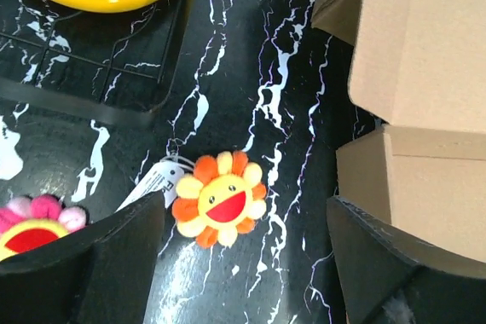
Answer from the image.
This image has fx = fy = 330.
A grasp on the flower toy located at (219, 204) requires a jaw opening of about 6.9 cm.
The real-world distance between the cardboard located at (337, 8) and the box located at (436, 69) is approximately 8.4 cm.
